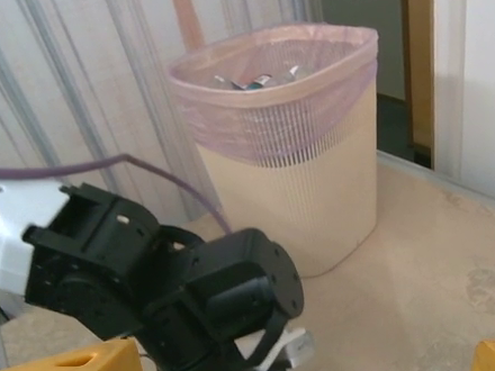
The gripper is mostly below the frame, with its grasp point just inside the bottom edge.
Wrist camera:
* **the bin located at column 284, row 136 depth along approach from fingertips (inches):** 16.7
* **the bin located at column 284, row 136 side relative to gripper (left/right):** left
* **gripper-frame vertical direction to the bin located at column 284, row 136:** down
